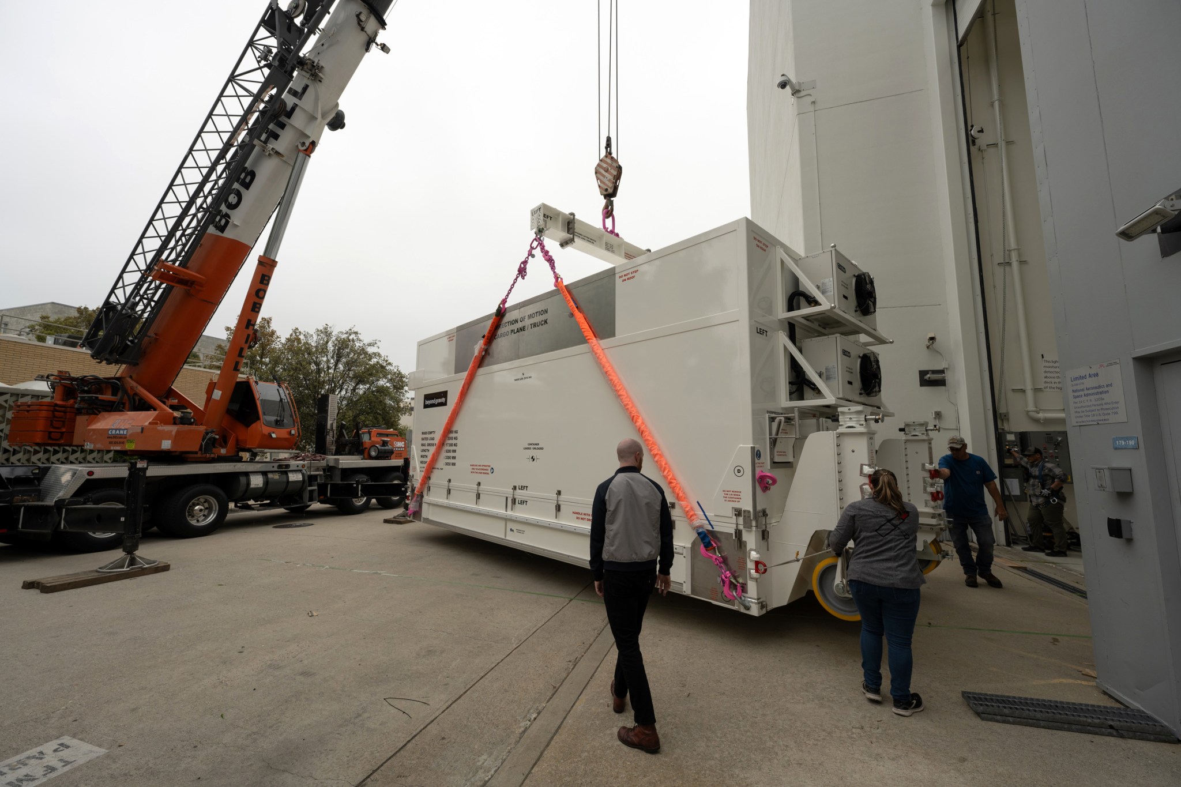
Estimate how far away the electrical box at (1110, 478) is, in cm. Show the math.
Endpoints: (1095, 479), (1132, 479)
Physical size ≈ 21.6 cm
Apparent size = 1132 - 1095 = 37 px
Focal length ≈ 510 px
Depth = focal length * physical size / apparent size = 510 * 21.6 / 37 = 297.7 cm
